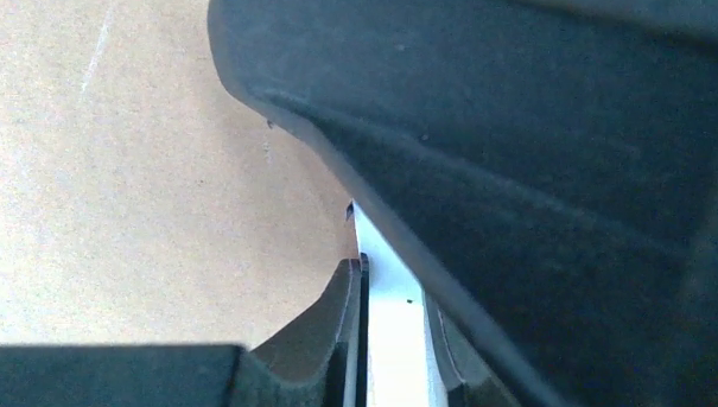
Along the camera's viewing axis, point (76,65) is 17.2 centimetres out.
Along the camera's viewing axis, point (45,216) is 19.9 centimetres out.
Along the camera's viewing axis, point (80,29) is 16.6 centimetres out.
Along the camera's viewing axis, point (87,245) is 20.1 centimetres out.
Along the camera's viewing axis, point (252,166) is 17.3 centimetres out.
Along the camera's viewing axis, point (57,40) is 17.0 centimetres out.
